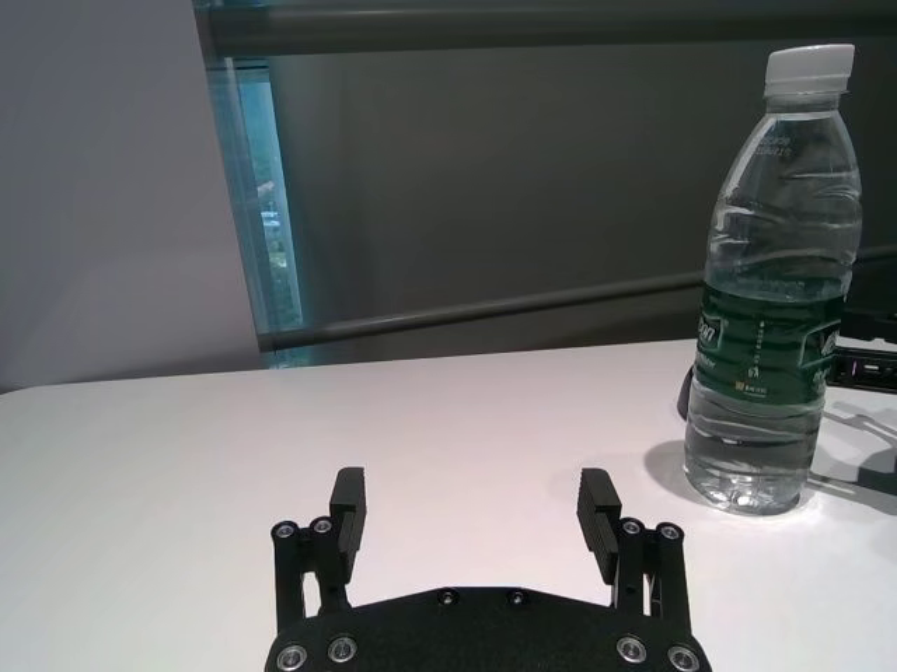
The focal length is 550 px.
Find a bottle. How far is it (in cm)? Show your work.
Pixel: (782, 241)
Edge pixels: (733, 510), (820, 45)
Size in pixels = √((820 - 733)² + (510 - 45)²) = 473 px
Real size ≈ 21.9 cm
Distance from the camera = focal length · real size / size in pixels = 550 · 21.9 / 473 = 25.5 cm
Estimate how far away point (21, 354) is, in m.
0.496
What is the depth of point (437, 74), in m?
0.827
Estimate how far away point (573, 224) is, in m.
0.953
